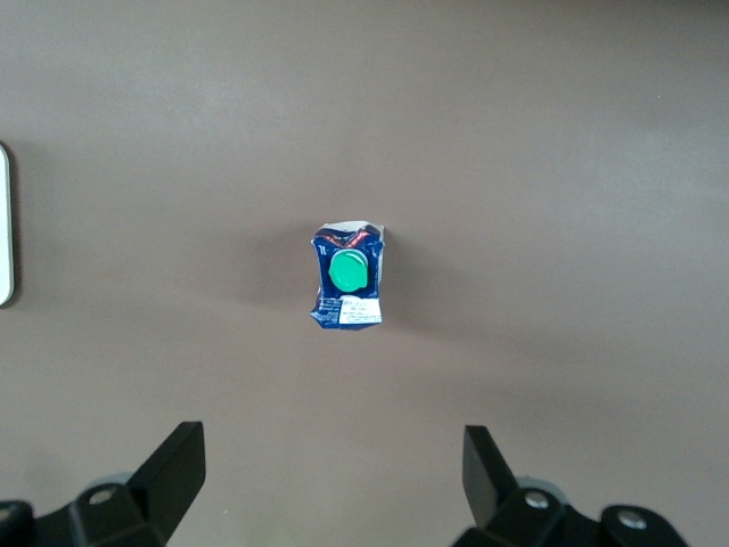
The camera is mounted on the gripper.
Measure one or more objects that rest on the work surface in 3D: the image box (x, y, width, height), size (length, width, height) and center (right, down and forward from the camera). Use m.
- blue carton with green cap: [311, 221, 74, 109]; [0.083, 0.058, 0.200]; [-0.010, -0.011, 0.452] m

